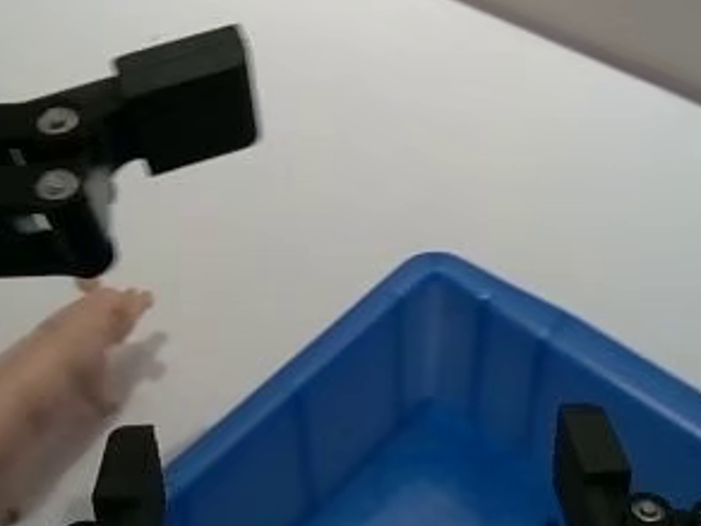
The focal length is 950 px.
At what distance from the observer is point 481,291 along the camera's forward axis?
1.003 feet

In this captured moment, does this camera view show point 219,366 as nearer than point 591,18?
Yes

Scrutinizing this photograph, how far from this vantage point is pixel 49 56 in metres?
0.52

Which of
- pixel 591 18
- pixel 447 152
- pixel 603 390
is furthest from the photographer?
pixel 591 18

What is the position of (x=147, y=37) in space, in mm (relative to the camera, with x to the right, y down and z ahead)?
(-116, -130, 533)

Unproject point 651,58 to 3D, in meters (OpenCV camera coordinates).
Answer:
(0.158, -0.107, 0.493)

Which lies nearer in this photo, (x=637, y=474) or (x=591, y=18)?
(x=637, y=474)

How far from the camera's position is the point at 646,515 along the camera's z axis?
0.15 m

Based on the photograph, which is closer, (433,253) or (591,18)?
(433,253)

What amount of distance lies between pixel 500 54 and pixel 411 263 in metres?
0.23

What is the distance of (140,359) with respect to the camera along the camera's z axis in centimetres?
38.3

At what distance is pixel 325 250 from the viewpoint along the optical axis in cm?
42.0

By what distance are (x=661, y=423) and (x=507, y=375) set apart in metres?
0.06

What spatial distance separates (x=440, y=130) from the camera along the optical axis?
469 millimetres

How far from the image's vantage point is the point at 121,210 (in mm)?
442

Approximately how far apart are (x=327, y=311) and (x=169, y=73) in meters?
0.28

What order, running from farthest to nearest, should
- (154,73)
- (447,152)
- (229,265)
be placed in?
1. (447,152)
2. (229,265)
3. (154,73)

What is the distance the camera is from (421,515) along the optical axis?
12.88 inches

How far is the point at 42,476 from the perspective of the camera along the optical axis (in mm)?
338

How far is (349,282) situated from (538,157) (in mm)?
118

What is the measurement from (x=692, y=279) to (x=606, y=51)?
0.16 meters

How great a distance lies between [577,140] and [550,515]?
0.662ft

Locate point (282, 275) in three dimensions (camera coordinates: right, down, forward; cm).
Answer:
(-3.0, 0.5, 41.2)
